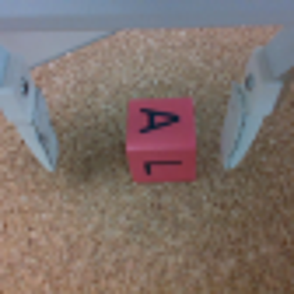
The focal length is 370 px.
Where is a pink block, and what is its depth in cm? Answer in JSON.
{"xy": [152, 141], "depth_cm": 18.3}
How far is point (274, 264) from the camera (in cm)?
18.0
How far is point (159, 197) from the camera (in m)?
0.206
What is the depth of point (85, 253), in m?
0.190
